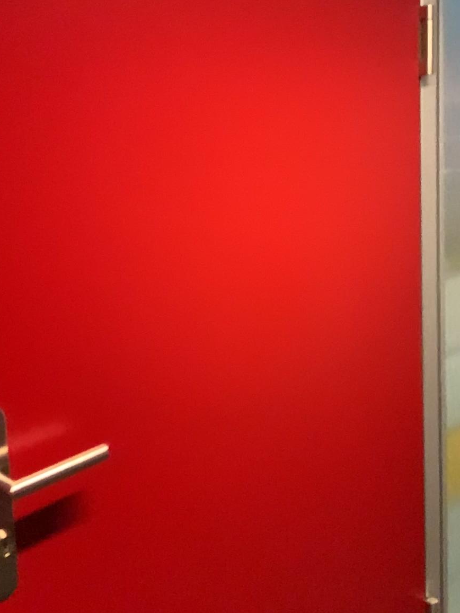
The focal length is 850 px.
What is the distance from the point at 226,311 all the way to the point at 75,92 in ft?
1.29

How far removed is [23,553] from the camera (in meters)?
1.08

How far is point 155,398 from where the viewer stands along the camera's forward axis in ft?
3.87

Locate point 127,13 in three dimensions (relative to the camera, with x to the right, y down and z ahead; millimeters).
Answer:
(-129, -365, 1045)

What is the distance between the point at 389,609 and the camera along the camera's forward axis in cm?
165

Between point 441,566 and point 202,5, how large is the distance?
51.0 inches

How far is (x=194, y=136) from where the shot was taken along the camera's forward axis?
1.15 m

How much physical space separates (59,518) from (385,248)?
714 mm

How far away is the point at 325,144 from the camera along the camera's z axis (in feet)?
4.38

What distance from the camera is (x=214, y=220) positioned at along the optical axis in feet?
3.95

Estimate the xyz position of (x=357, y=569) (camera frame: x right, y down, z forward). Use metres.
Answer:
(0.23, 0.46, 1.56)

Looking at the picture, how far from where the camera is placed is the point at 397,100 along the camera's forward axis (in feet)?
4.74

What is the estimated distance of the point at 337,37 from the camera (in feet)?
4.32

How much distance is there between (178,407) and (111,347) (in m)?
0.15

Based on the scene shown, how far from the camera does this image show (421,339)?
162 centimetres

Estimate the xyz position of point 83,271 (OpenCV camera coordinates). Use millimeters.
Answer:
(-181, -43, 1069)

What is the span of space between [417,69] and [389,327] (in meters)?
0.46

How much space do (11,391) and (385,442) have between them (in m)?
0.78
